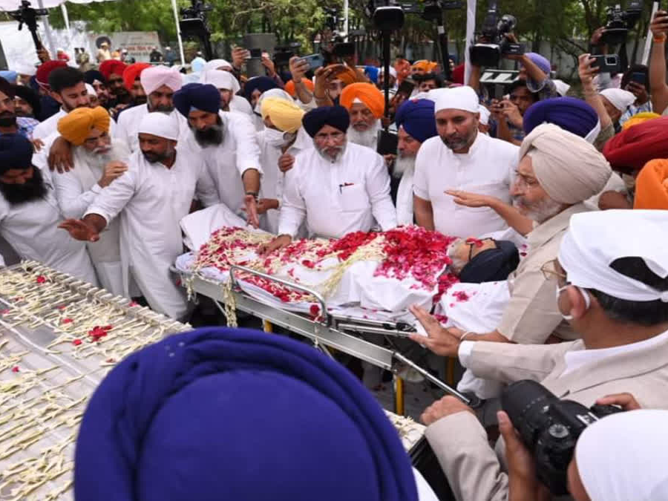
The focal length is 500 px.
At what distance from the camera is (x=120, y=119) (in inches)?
214

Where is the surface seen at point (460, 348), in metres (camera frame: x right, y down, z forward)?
(0.53, 0.41, 2.06)

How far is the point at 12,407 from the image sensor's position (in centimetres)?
189

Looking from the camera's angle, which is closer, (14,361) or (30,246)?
(14,361)

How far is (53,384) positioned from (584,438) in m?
1.87

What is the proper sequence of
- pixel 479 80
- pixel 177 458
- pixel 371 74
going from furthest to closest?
pixel 371 74 > pixel 479 80 > pixel 177 458

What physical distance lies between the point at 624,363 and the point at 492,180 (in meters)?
2.18

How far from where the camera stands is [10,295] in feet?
9.19

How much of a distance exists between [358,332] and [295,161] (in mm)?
1744

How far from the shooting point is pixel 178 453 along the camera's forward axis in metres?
0.63

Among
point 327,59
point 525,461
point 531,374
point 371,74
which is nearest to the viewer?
point 525,461

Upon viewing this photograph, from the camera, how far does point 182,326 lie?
2.30 meters

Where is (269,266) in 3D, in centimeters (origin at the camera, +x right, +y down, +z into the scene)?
(-42, 11, 333)

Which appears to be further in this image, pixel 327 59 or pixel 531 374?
pixel 327 59

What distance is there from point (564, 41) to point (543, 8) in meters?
2.50

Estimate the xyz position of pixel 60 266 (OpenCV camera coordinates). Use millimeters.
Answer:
(-2011, 121, 3928)

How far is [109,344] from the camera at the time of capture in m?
2.21

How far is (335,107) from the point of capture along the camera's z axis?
148 inches

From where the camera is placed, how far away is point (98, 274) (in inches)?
173

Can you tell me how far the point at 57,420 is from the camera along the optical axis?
180cm

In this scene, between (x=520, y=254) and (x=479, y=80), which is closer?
(x=520, y=254)

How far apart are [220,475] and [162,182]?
12.0 ft

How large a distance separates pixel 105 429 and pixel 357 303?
2.27 metres
